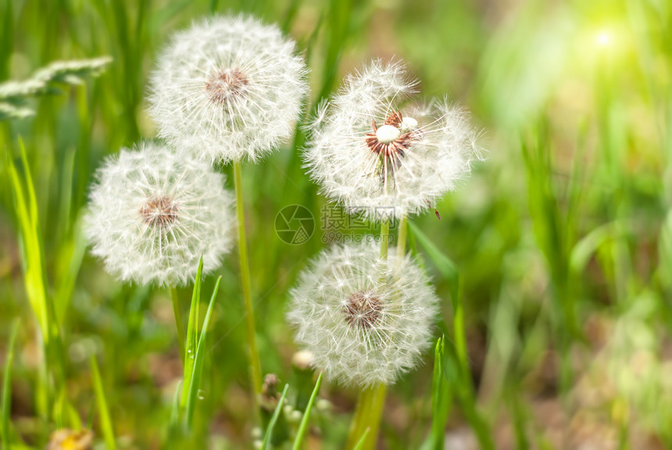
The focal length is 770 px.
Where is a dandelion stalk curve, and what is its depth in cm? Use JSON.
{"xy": [245, 286], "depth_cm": 22.8}
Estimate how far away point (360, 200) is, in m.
0.208
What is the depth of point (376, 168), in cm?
21.6
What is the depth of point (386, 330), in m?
0.214
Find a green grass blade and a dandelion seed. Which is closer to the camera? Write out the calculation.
Green grass blade: at (30, 243), depth ≈ 23.9 cm
Dandelion seed: at (388, 145), depth ≈ 21.5 cm
Compare the depths: 21.5 < 23.9
Answer: dandelion seed
